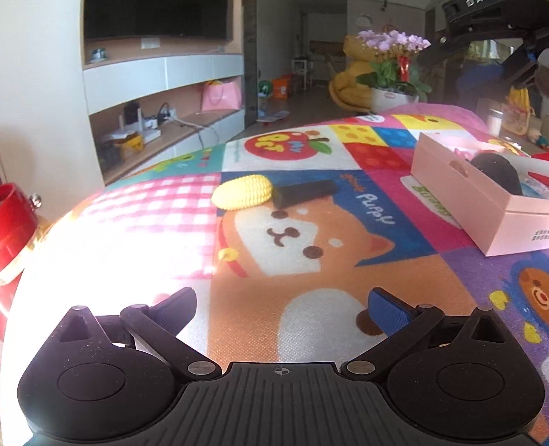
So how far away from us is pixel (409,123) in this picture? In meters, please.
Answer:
Around 0.568m.
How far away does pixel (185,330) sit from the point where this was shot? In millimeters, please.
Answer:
161mm, roughly.
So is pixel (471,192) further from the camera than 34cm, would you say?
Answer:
no
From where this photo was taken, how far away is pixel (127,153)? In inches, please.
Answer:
Estimated at 47.6in.
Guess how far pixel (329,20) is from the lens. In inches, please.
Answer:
184.6in.
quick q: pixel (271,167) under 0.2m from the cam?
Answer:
no
